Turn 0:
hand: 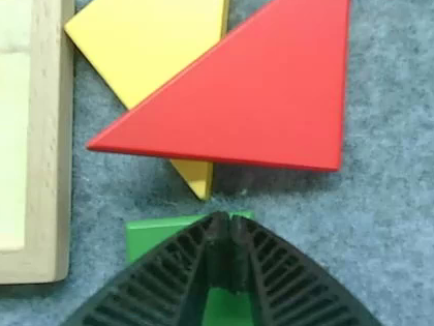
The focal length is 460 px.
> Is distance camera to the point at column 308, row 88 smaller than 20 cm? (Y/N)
Y
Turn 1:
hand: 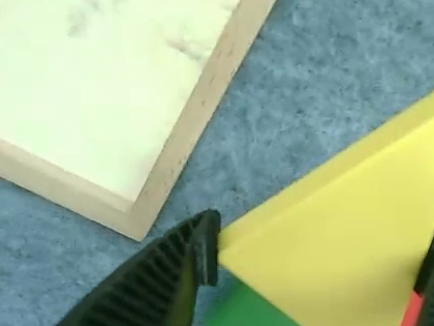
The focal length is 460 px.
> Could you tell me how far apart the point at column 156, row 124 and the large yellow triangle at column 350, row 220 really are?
8.6 cm
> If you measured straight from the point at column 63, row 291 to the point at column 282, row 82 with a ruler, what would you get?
12.6 cm
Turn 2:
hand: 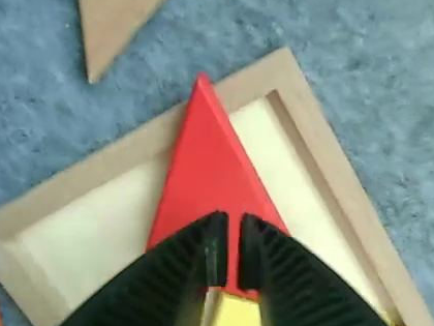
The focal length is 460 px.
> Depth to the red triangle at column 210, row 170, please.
14.2 cm
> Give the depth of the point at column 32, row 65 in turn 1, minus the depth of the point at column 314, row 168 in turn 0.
3.5 cm
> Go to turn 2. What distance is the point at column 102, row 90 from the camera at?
15.3 cm
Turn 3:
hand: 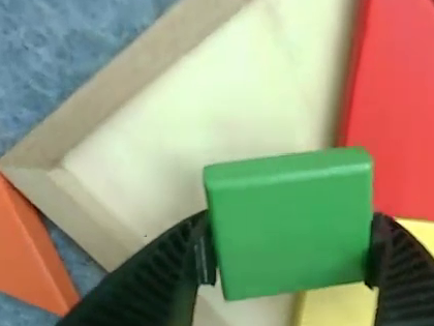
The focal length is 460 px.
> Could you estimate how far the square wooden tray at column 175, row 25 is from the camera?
10.5 cm
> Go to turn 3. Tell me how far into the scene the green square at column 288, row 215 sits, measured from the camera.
10.0 cm
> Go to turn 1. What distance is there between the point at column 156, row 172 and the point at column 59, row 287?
7.2 cm
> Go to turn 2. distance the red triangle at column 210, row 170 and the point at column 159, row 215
2.2 cm
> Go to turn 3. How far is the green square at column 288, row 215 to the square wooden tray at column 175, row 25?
5.0 cm
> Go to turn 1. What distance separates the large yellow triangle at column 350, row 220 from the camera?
10.1 cm
